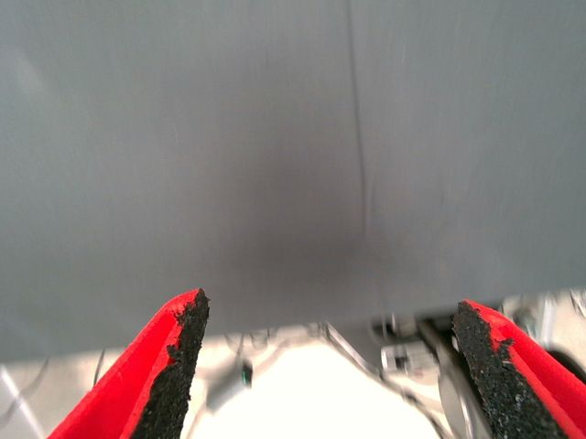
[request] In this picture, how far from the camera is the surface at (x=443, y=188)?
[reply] 20.8cm
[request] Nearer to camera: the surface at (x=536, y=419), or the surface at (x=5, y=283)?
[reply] the surface at (x=536, y=419)
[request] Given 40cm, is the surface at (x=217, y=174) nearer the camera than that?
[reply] yep
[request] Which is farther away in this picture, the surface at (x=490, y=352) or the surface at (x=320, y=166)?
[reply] the surface at (x=320, y=166)
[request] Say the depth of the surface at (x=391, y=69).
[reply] 18.0cm
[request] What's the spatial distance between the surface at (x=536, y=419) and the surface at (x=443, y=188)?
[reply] 16.0cm
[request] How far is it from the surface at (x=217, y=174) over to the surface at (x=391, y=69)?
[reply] 10.7cm
